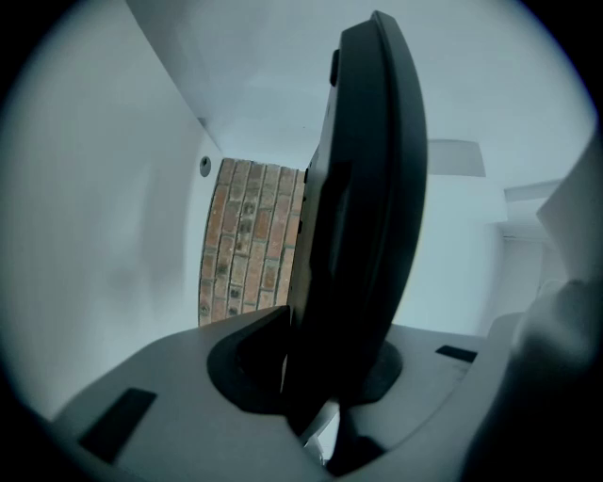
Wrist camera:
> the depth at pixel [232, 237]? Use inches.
Approximately 22.6 inches.
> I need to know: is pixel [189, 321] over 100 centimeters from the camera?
no
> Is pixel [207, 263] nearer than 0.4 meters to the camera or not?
no
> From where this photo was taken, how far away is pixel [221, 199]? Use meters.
Somewhere near 0.561 meters.
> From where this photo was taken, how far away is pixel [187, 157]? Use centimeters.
Somewhere near 33.0 centimeters.
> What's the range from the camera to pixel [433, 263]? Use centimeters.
Depth: 54.7 centimeters.
